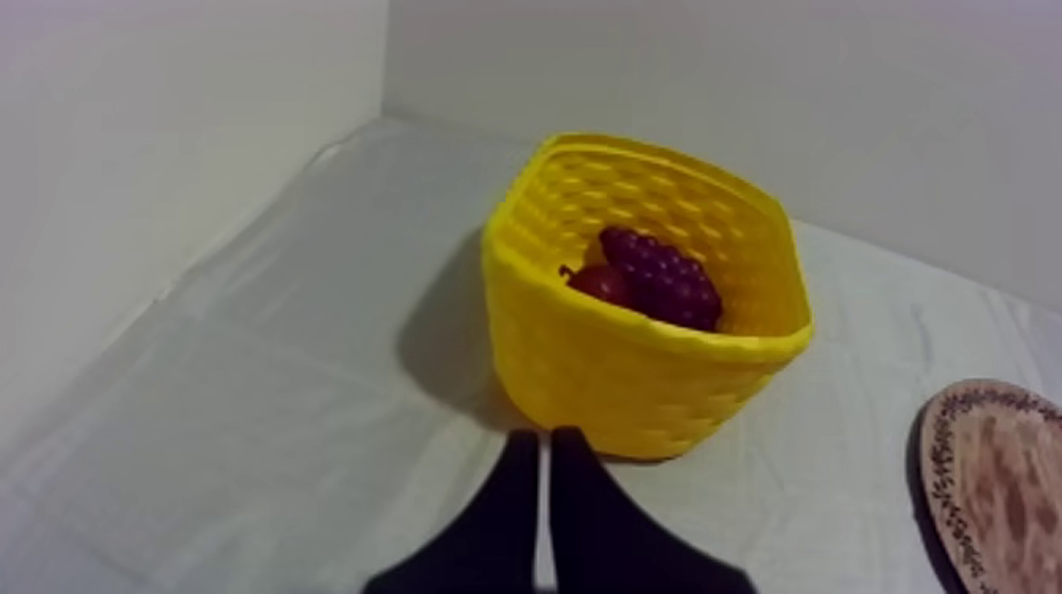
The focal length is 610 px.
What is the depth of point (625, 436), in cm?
34.0
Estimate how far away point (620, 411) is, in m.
0.326
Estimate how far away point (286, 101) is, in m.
0.537
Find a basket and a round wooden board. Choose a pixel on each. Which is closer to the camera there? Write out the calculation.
Basket: pixel (628, 376), depth ≈ 30.8 cm
Round wooden board: pixel (990, 454), depth ≈ 37.3 cm
Depths: 30.8 < 37.3
Answer: basket
